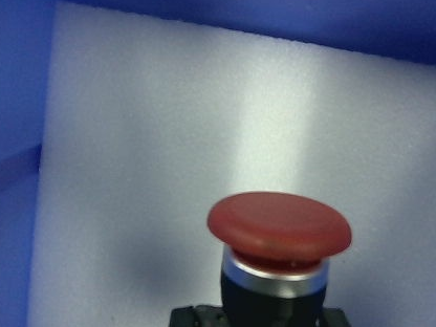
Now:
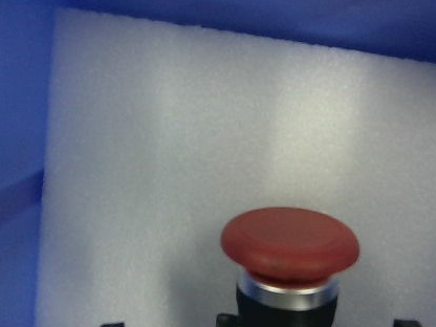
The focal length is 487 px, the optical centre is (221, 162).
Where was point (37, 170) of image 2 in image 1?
[36, 143]
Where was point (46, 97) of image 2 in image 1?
[47, 80]
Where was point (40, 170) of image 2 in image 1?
[38, 143]
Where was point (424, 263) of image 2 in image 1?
[370, 225]
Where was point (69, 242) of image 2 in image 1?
[64, 208]
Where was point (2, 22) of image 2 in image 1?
[16, 12]
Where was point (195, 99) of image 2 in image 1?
[177, 83]
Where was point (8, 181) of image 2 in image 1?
[16, 150]
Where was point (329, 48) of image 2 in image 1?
[291, 41]
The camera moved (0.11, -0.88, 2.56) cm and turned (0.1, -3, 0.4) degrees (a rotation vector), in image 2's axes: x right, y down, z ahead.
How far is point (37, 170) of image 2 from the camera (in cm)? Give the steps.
Same point in image 1: (36, 143)
Lens distortion: small
Corrected for the turn = (36, 143) rotated by (-0.1, 3, -0.4) degrees = (65, 145)
Disparity in x = 65 - 37 = 28 px
Pixels from centre = 65 - 221 = -156 px
Depth = (focal length × move right - pixels from centre × move ahead) / disparity = (487 × 0.11 - (-156) × 2.56) / 28 = (53.57 - (-399.36)) / 28 = 452.93 / 28 = 16.2 cm
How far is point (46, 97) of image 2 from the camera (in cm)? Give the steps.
Same point in image 1: (47, 80)
Lens distortion: small
Corrected for the turn = (47, 80) rotated by (-0.1, 3, -0.4) degrees = (75, 83)
Disparity in x = 75 - 46 = 29 px
Pixels from centre = 75 - 221 = -146 px
Depth = (focal length × move right - pixels from centre × move ahead) / disparity = (487 × 0.11 - (-146) × 2.56) / 29 = (53.57 - (-373.76)) / 29 = 427.33 / 29 = 14.7 cm
